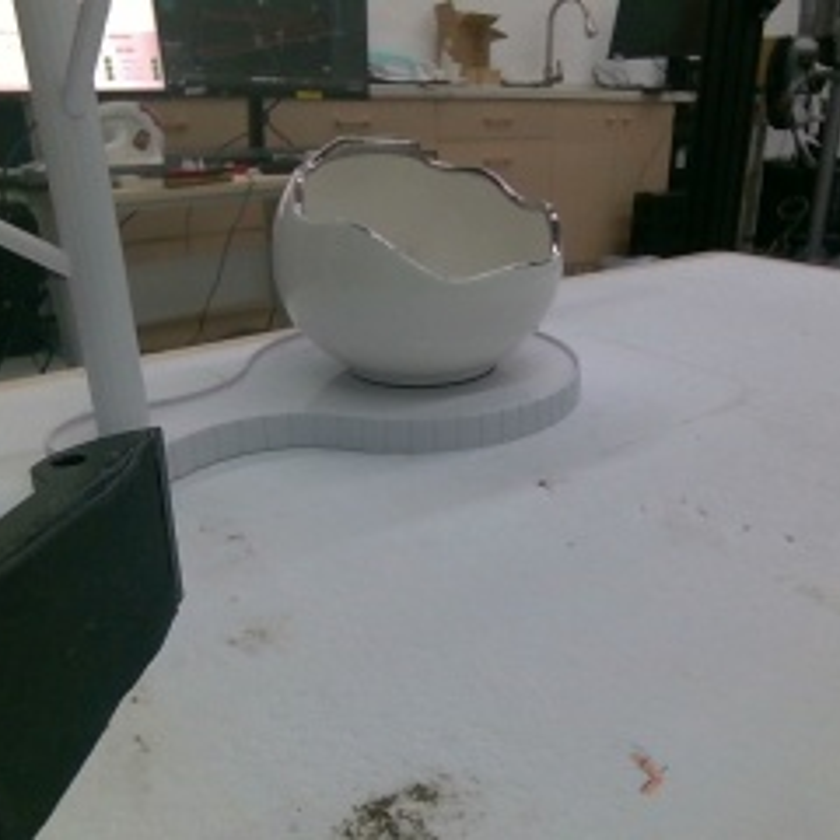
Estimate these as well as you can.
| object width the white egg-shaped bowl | 5 in |
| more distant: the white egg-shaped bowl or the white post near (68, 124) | the white egg-shaped bowl |
